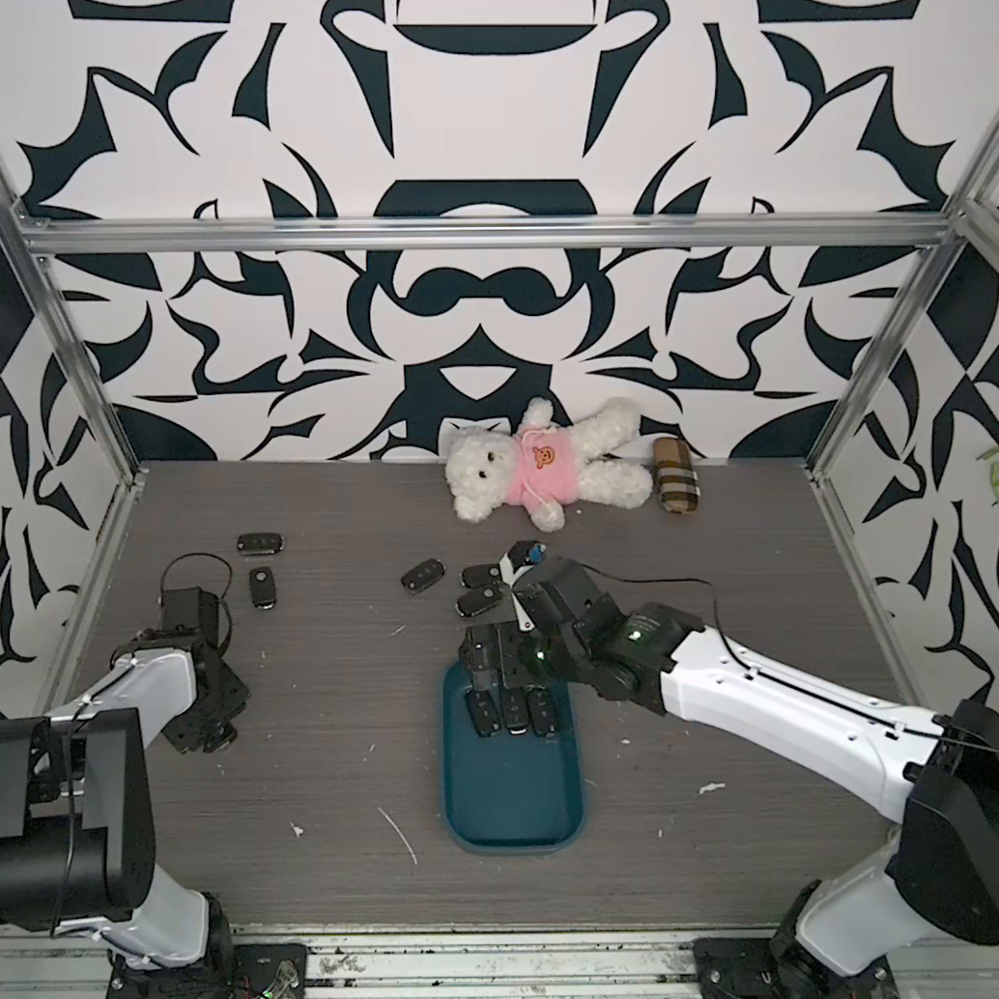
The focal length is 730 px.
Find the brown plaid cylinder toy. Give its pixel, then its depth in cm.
(678, 483), 115.6 cm
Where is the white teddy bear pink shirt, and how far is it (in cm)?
(542, 467), 111.7 cm
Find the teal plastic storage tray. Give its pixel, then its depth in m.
(522, 794), 0.875 m
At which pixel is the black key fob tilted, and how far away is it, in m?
(420, 576), 1.063 m
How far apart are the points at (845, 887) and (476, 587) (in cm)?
58.3
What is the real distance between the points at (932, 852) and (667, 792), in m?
0.440
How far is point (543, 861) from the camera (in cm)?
83.7
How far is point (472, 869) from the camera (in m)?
0.831
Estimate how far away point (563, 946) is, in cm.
78.8
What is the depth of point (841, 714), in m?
0.495
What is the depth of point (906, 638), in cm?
106.3
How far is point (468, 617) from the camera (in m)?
1.033
